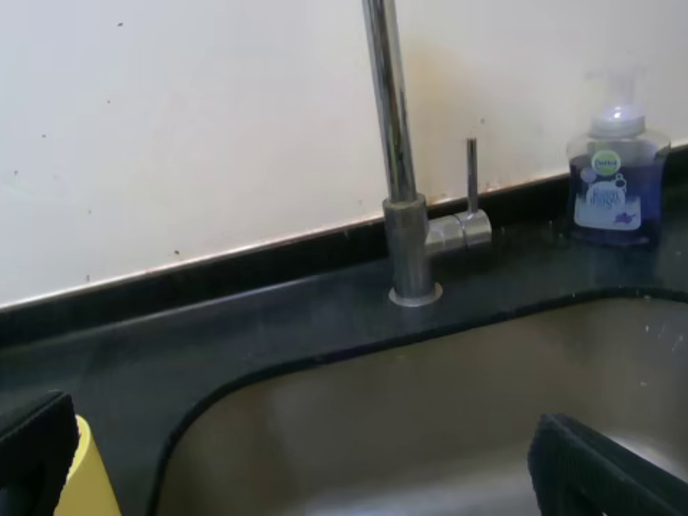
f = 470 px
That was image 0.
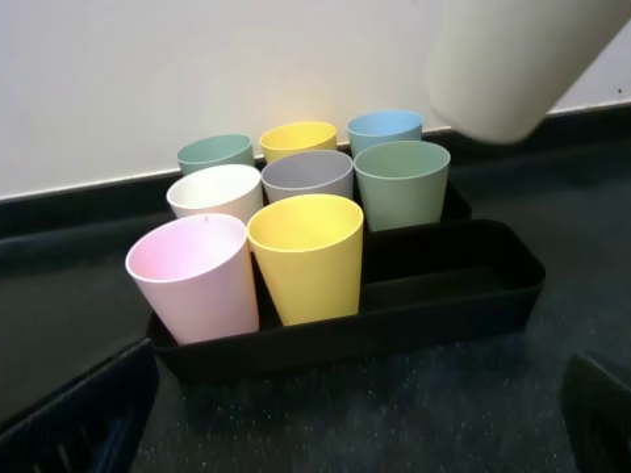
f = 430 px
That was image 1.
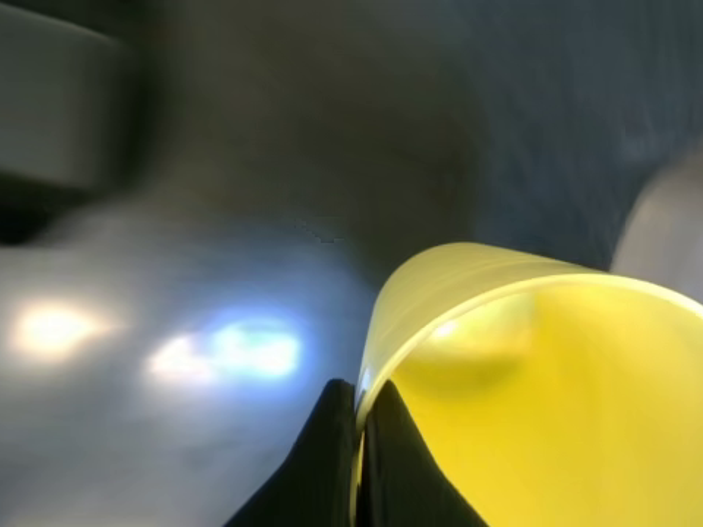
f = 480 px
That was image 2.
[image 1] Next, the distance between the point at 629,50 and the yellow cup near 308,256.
The distance is about 53.6 centimetres.
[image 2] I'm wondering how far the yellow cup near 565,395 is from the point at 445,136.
That's roughly 12.6 centimetres.
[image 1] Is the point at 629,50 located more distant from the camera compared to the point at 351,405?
yes
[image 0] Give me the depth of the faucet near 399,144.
The depth is 35.9 centimetres.
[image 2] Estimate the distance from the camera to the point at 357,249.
The depth is 22.1 centimetres.
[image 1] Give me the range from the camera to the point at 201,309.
The depth is 26.2 centimetres.
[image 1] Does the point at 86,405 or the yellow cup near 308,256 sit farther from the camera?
The yellow cup near 308,256, I'd say.
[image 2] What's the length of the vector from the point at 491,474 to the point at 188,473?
~14.4 centimetres
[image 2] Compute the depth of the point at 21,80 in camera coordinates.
That's 17.7 centimetres.
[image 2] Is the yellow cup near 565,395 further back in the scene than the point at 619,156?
no
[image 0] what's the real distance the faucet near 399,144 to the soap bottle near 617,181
19.9 centimetres
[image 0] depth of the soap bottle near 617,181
About 41.7 centimetres from the camera.
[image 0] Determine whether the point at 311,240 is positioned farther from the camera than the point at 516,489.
yes
